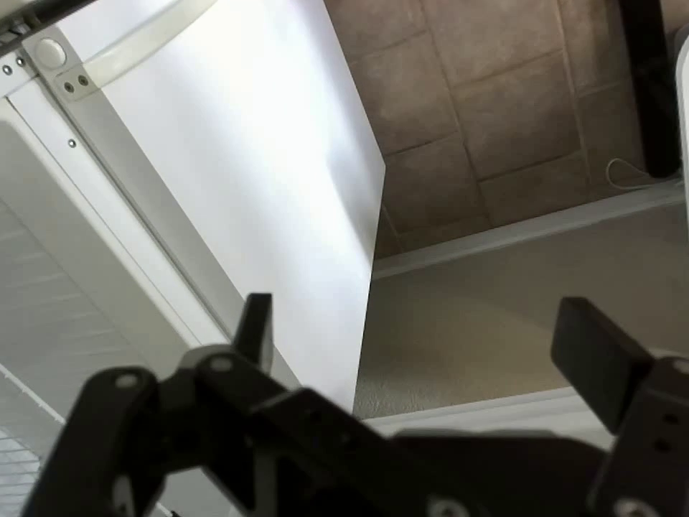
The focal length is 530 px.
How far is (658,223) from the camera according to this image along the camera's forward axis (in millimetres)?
1484

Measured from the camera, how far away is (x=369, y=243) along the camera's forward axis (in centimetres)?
123.1

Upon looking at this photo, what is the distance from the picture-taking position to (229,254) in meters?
0.642

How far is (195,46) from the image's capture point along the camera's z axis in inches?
26.39

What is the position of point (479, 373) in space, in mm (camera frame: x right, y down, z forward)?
(344, 297, 1377)

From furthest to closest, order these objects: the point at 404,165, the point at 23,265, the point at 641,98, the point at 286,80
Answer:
the point at 404,165
the point at 641,98
the point at 286,80
the point at 23,265

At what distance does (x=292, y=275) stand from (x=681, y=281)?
103.4cm

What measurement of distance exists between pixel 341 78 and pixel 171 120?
0.819m

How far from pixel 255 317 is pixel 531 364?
4.301 feet

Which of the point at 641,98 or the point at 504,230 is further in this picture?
the point at 504,230

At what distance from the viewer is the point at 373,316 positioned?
1726mm

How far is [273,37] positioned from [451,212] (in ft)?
3.016

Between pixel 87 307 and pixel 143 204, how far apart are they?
5.64 inches

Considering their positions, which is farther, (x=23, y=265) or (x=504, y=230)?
(x=504, y=230)

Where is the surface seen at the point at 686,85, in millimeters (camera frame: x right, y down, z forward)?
(447, -227, 721)

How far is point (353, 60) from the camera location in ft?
4.723

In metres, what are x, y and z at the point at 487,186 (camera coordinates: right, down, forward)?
(0.432, -0.219, 1.626)

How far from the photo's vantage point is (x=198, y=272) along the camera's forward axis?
62.2cm

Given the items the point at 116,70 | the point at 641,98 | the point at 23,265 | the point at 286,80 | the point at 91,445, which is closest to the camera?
the point at 91,445

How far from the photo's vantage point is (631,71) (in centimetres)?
137.6

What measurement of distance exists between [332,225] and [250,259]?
35.4 centimetres

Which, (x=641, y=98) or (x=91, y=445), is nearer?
(x=91, y=445)

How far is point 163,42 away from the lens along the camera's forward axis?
1.801ft
